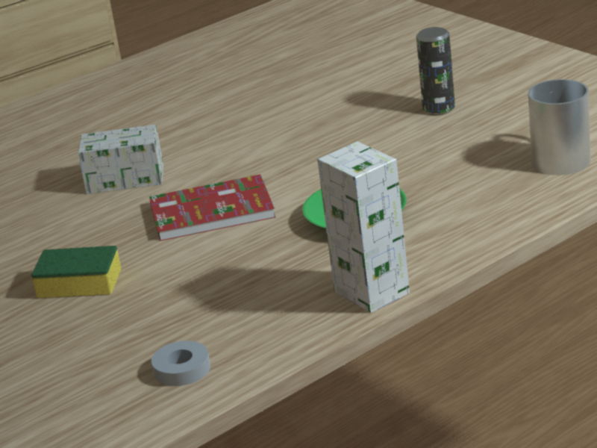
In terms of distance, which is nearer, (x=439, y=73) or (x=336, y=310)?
(x=336, y=310)

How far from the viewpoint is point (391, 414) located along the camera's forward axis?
3.17m

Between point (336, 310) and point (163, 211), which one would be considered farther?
point (163, 211)

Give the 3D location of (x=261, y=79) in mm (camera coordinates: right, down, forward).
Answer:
(-65, -253, 2623)

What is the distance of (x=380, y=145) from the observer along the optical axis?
2.34 m

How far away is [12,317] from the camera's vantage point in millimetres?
2015

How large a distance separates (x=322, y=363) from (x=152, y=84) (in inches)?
37.94

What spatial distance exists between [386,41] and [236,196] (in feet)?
2.05

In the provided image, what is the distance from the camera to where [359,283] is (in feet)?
6.27

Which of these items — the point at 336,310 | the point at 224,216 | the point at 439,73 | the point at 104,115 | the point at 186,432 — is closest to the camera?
the point at 186,432

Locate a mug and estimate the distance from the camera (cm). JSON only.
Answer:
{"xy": [560, 126], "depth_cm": 214.3}

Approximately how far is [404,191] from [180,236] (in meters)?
0.34

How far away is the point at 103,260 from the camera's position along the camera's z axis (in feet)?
6.70

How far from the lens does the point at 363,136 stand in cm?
237.4

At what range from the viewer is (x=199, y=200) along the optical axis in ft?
7.27

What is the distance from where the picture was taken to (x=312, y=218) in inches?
83.41

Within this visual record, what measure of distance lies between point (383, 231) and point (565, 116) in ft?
1.34

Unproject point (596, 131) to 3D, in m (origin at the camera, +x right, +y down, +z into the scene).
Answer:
(0.456, -0.141, 2.289)
